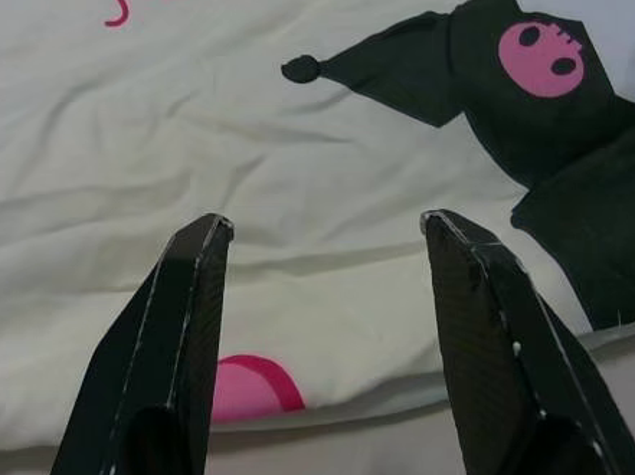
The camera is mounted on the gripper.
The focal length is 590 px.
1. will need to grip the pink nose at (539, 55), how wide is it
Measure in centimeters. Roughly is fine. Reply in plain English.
For the pink nose at (539, 55), the width is 4 cm.
